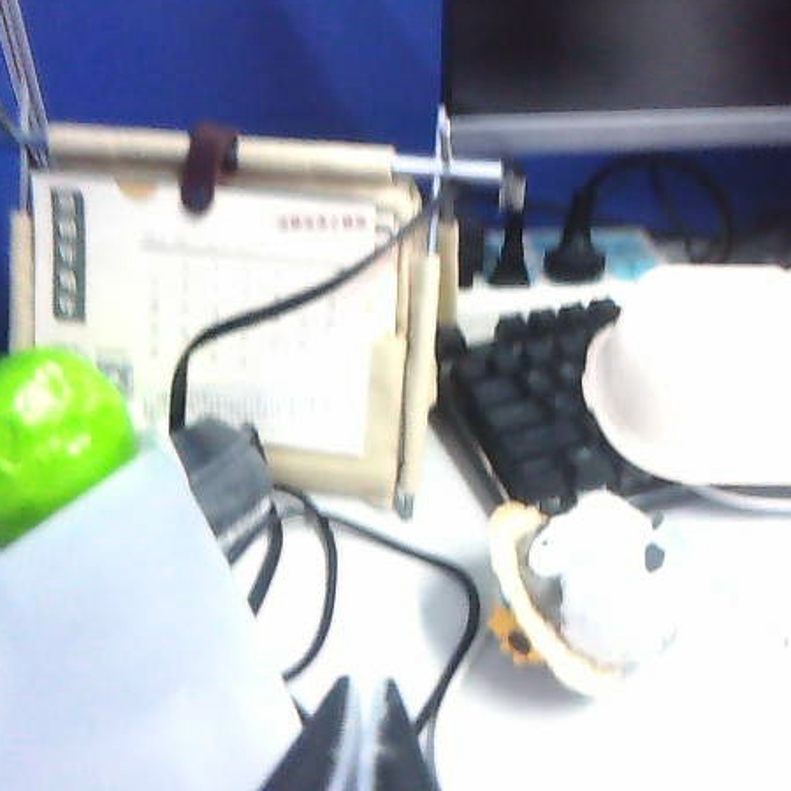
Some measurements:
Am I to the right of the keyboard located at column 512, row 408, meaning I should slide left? No.
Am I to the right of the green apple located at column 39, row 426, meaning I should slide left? Yes.
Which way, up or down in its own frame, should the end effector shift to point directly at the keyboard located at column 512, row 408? down
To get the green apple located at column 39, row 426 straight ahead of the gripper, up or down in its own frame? down
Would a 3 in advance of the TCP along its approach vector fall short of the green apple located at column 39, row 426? Yes.
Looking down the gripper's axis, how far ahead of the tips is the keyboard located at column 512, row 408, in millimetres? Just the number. 263
